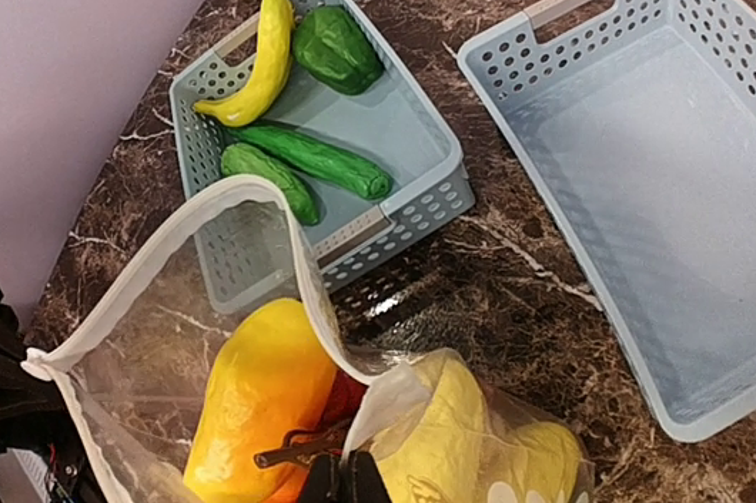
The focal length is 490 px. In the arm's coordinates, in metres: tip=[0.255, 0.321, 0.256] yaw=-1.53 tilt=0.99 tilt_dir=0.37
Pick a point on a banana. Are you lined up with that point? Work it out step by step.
Banana: at (236, 110)
Going straight down, the gripper lands at: (440, 460)
Gap right in the image ≈ -0.216 m
Gap up in the image ≈ 0.325 m
Image right, in the arm's axes = (cos(yaw), sin(yaw)) = (cos(-1.53), sin(-1.53)) = (0.041, -0.999)
Image up, in the arm's axes = (-sin(yaw), cos(yaw)) = (0.999, 0.041)
Move = gap right × image right + gap up × image up = -0.216 × (0.041, -0.999) + 0.325 × (0.999, 0.041) = (0.316, 0.229) m
New position = tip + move = (0.255, 0.321) + (0.316, 0.229) = (0.571, 0.550) m
Length of the move = √(0.316² + 0.229²) = 0.390 m
Lined up (within 0.02 m)? 0.390 ≥ 0.02, so no
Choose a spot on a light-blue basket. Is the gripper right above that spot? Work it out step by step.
Light-blue basket: at (391, 124)
Going straight down, the gripper lands at: (440, 460)
Gap right in the image ≈ -0.067 m
Gap up in the image ≈ 0.281 m
Image right, in the arm's axes = (cos(yaw), sin(yaw)) = (cos(-1.53), sin(-1.53)) = (0.041, -0.999)
Image up, in the arm's axes = (-sin(yaw), cos(yaw)) = (0.999, 0.041)
Move = gap right × image right + gap up × image up = -0.067 × (0.041, -0.999) + 0.281 × (0.999, 0.041) = (0.278, 0.078) m
New position = tip + move = (0.255, 0.321) + (0.278, 0.078) = (0.533, 0.399) m
Length of the move = √(0.278² + 0.078²) = 0.289 m
Lined up (within 0.02 m)? 0.289 ≥ 0.02, so no
